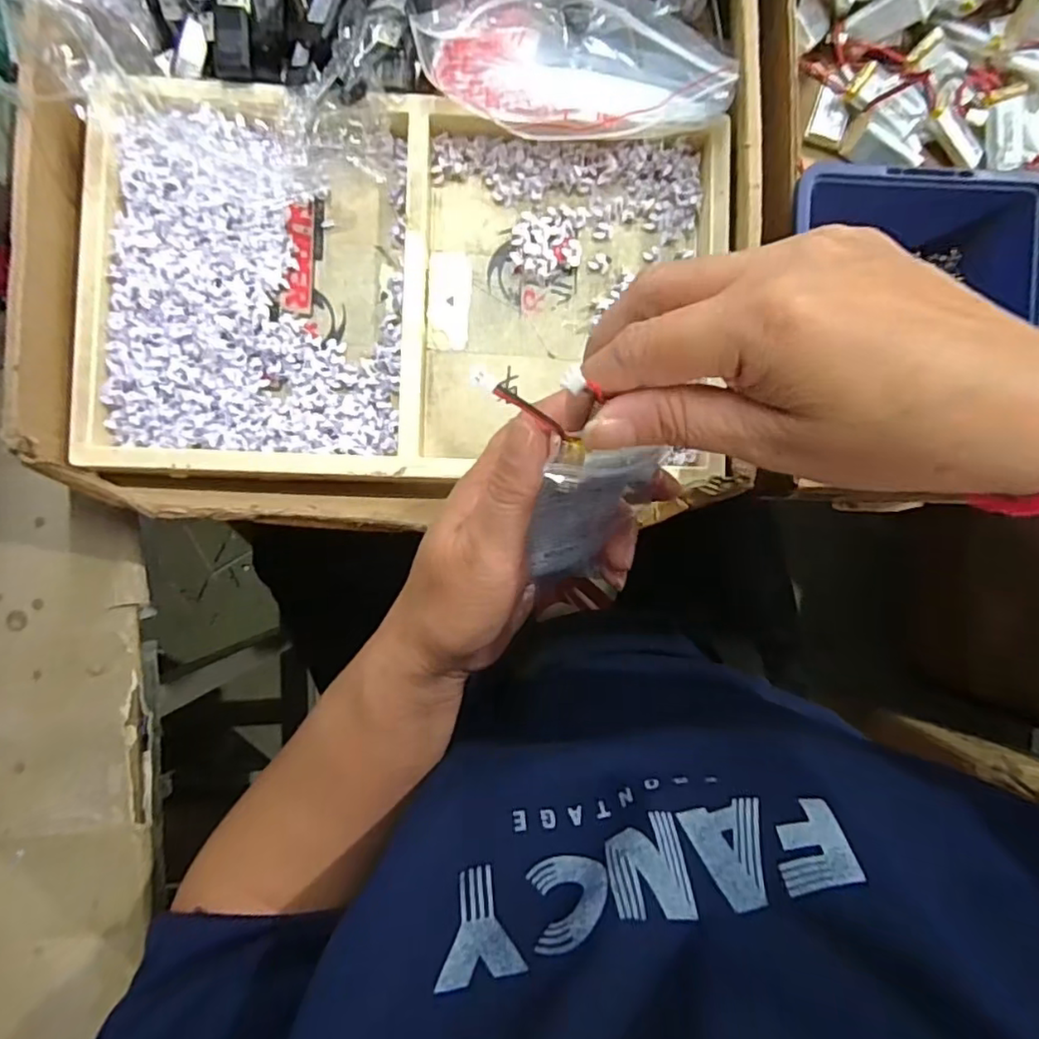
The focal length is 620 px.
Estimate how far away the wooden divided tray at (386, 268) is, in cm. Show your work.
Opposite edges: (81, 204), (730, 236)
True size ≈ 33.7 cm
Size in pixels = √((730 - 81)² + (236 - 204)²) = 650 px
Depth = focal length × true size / size in pixels = 620 × 33.7 / 650 = 32.1 cm
